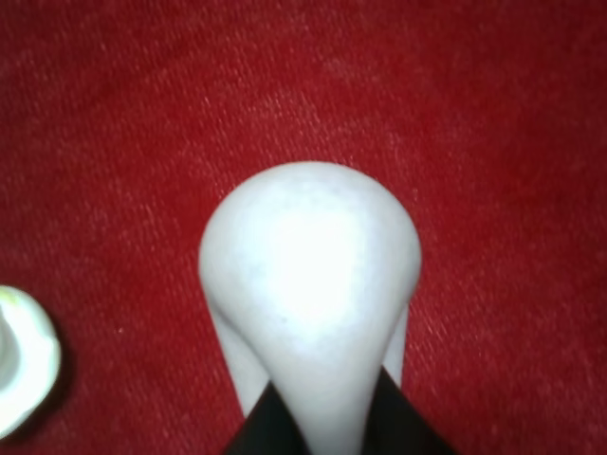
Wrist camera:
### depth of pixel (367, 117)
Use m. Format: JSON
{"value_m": 0.203}

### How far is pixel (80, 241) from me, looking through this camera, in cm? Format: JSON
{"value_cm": 20.6}

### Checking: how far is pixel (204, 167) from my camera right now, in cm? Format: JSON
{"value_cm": 20.4}

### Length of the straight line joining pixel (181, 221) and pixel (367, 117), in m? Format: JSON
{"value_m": 0.075}

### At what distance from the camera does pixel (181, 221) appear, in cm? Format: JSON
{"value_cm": 20.5}

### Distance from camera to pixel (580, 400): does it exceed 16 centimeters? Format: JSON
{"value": true}

